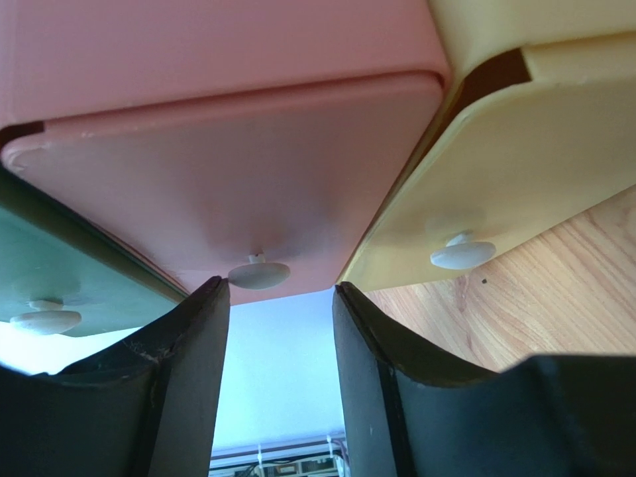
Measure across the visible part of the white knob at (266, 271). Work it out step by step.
True span ≈ 2.0 cm
Endpoints: (230, 271), (289, 271)
Span in pixels = 289 − 230 = 59 px
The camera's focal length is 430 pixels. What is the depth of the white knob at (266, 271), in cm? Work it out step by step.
Depth = focal length × true span ÷ span in pixels = 430 × 2.0 ÷ 59 = 14.6 cm
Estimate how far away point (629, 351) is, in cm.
13.2
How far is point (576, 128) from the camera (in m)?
0.074
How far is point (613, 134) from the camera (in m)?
0.079
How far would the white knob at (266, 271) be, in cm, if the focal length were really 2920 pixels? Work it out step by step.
Depth = focal length × true span ÷ span in pixels = 2920 × 2.0 ÷ 59 = 99.0 cm
